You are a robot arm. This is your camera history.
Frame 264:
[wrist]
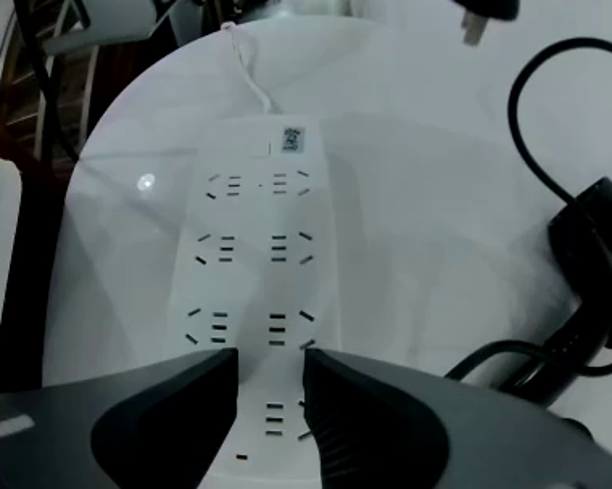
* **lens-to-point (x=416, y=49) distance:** 27.1 centimetres
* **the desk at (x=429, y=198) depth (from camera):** 19.5 centimetres
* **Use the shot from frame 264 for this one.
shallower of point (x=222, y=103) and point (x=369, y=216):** point (x=369, y=216)
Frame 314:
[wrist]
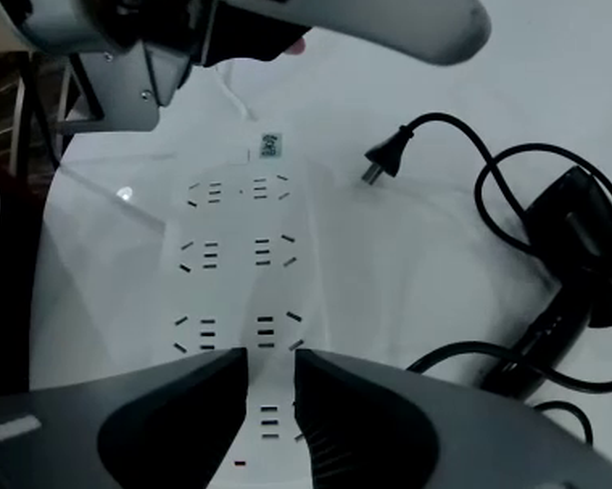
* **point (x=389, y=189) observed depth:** 20.3 centimetres
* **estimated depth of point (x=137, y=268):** 15.4 centimetres
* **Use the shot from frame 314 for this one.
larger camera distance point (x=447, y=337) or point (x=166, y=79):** point (x=447, y=337)
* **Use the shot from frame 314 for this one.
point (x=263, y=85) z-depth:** 23.5 centimetres
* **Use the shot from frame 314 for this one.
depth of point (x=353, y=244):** 18.3 centimetres
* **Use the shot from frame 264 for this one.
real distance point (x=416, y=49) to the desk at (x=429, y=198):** 24.7 centimetres
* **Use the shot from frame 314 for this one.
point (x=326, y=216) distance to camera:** 18.8 centimetres
